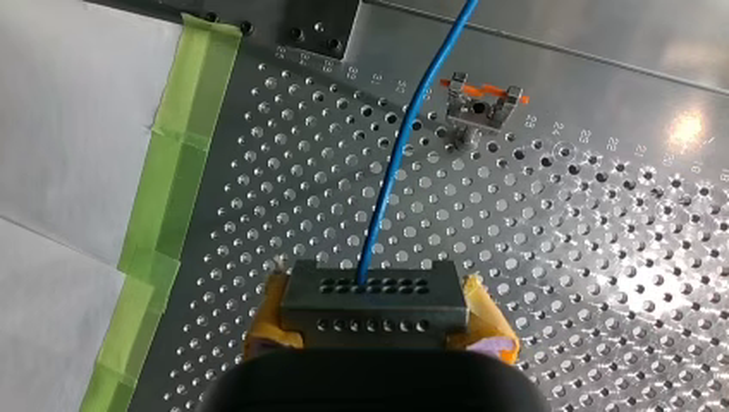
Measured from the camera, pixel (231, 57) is 41 cm away.
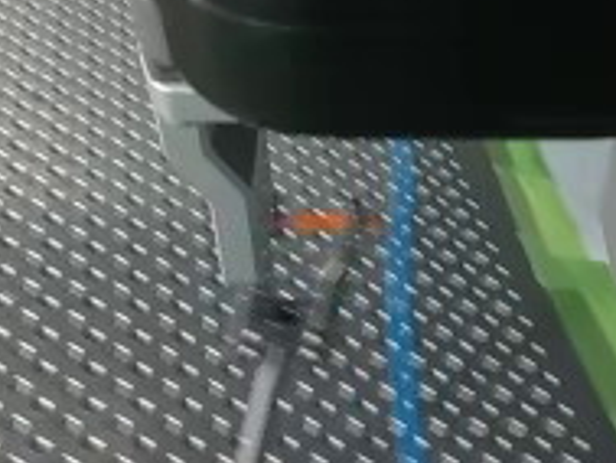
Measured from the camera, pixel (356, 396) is 45 cm away.
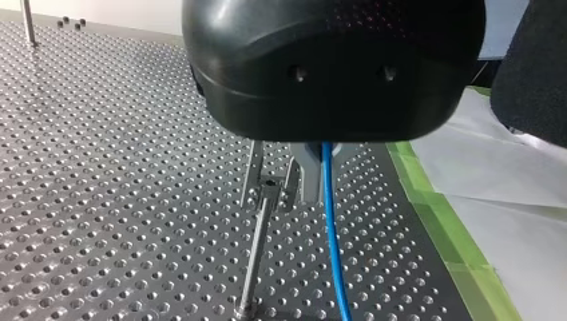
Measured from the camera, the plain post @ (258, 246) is 27 cm away.
